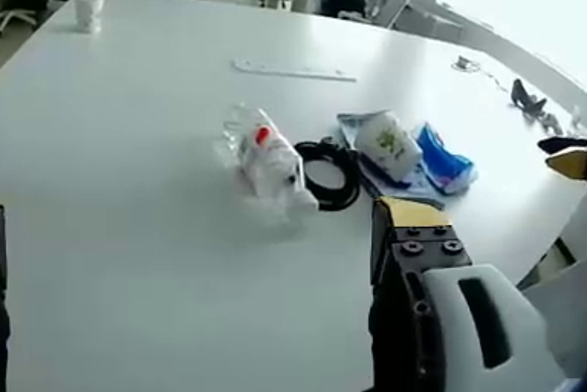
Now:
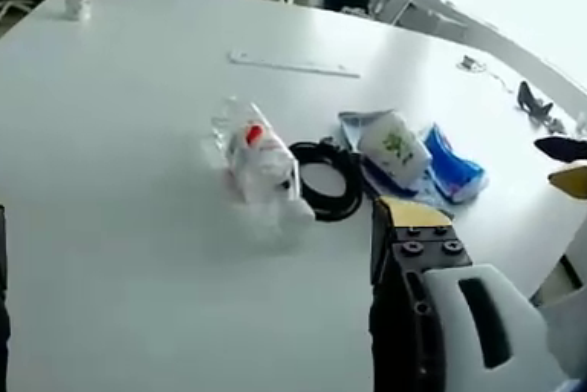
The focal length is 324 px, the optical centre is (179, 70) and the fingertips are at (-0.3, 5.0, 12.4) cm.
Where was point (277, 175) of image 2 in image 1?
[284, 170]
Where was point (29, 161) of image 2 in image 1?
[54, 168]
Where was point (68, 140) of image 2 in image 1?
[89, 147]
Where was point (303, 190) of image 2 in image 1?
[307, 183]
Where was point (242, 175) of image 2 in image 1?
[253, 171]
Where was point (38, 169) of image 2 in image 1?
[62, 174]
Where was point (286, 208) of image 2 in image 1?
[292, 199]
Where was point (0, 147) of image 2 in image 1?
[26, 157]
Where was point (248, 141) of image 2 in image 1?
[258, 141]
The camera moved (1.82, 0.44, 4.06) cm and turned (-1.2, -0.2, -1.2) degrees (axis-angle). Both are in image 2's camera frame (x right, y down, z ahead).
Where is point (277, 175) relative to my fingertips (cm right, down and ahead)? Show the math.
Same point in image 1: (284, 170)
Lens distortion: too large to triangulate
Depth ≈ 27.6 cm
Right of the camera ≈ 8.9 cm
Down from the camera ≈ 9.6 cm
Offset = (right, down, depth) - fingertips = (8.9, 9.6, 27.6) - (-0.3, 5.0, 12.4) = (9.2, 4.6, 15.2) cm
If I closed now, would that point be between the fingertips? no
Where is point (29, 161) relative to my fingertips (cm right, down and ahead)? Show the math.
Same point in image 1: (54, 168)
Lens distortion: too large to triangulate
Depth ≈ 30.0 cm
Right of the camera ≈ -15.6 cm
Down from the camera ≈ 9.4 cm
Offset = (right, down, depth) - fingertips = (-15.6, 9.4, 30.0) - (-0.3, 5.0, 12.4) = (-15.3, 4.4, 17.6) cm
If I closed now, would that point be between the fingertips? no
